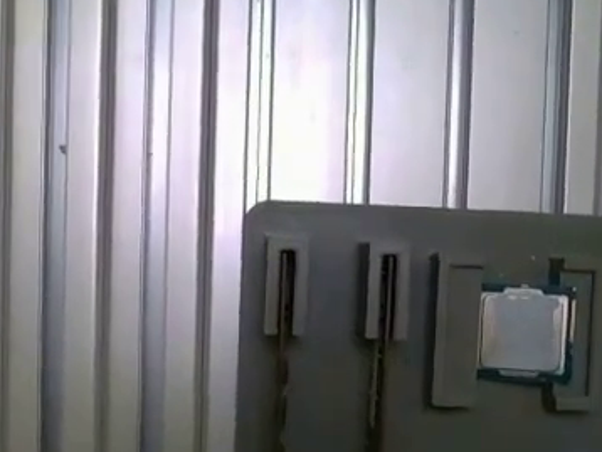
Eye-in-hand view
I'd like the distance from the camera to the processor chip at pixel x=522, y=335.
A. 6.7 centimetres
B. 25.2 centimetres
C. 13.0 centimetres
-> B.
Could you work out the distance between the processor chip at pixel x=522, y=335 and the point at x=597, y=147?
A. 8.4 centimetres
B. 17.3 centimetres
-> A.
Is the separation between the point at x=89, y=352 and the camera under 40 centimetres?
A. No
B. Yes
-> B.
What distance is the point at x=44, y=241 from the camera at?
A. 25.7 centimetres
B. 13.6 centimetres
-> A.
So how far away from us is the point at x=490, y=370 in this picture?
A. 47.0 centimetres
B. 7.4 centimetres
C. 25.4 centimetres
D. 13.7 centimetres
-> C.
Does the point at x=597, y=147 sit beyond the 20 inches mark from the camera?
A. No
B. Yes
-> A.
